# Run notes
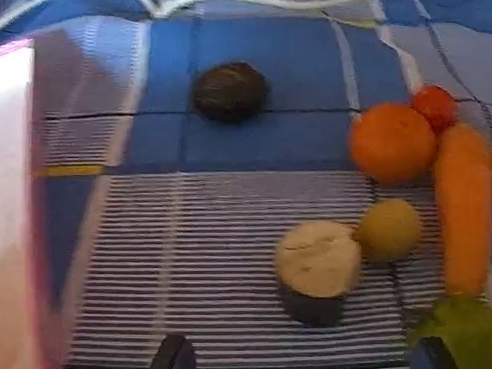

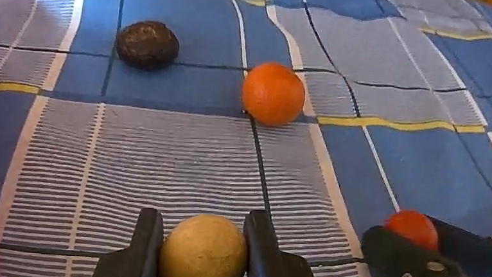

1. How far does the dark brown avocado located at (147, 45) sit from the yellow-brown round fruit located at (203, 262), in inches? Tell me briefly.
Roughly 7 inches.
